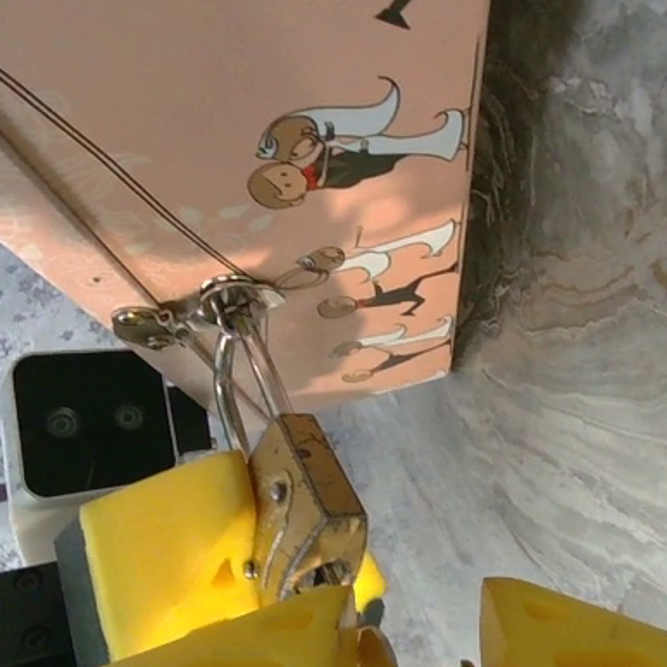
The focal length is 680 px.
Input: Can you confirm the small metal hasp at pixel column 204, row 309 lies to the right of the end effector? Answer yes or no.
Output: no
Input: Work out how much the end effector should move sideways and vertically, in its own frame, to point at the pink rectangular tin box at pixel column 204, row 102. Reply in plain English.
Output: In the end effector's frame, pointing the fingers straight at the pink rectangular tin box at pixel column 204, row 102 calls for a shift of 0.032 m to the left and 0.064 m up.
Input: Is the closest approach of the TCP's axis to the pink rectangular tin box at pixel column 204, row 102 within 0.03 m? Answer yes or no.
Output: no
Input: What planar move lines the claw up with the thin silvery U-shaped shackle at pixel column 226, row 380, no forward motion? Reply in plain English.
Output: To center the thin silvery U-shaped shackle at pixel column 226, row 380 on the tool axis, the gripper moves 0.042 m to the left and 0.004 m up.
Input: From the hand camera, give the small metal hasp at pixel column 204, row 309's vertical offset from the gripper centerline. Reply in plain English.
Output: The TCP, moving up or down in the tool frame to center on the small metal hasp at pixel column 204, row 309, needs to go 0.019 m up.
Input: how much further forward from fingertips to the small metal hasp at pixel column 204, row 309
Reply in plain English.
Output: The remaining forward travel before the fingers are even with the small metal hasp at pixel column 204, row 309 is 0.070 m.
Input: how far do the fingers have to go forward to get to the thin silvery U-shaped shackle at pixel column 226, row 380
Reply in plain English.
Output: The forward offset of the thin silvery U-shaped shackle at pixel column 226, row 380 from the gripper's fingertips along the tool axis is 0.064 m.
